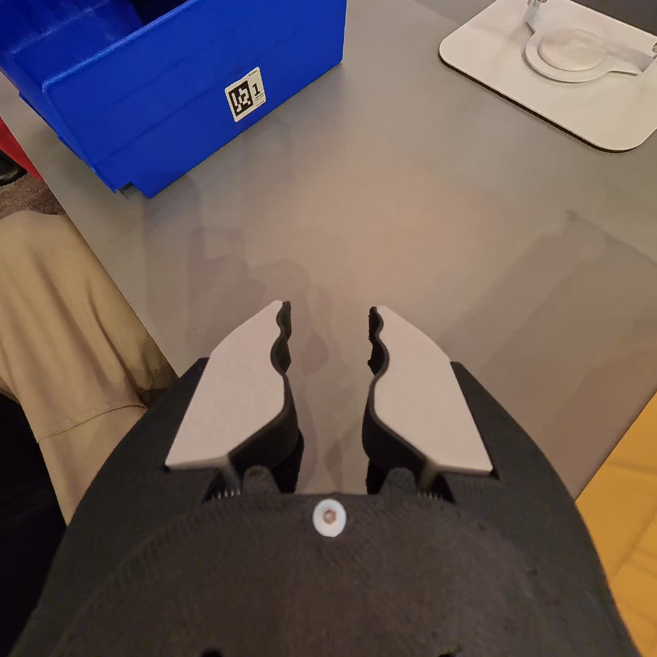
Which is the more distant of the spot at (125, 372) and the spot at (134, 309)?
Answer:
the spot at (125, 372)
Which is the more distant of the spot at (95, 620) and the bare grey table at (355, 213)?
Answer:
the bare grey table at (355, 213)
Which is the more distant of the blue bin at (160, 89) and the spot at (388, 466)?
Answer:
the blue bin at (160, 89)
Which is the more distant of the spot at (614, 109) and the spot at (287, 400)?
Answer:
the spot at (614, 109)
Say the depth of the spot at (135, 210). (in meters)
Answer:
0.266 metres
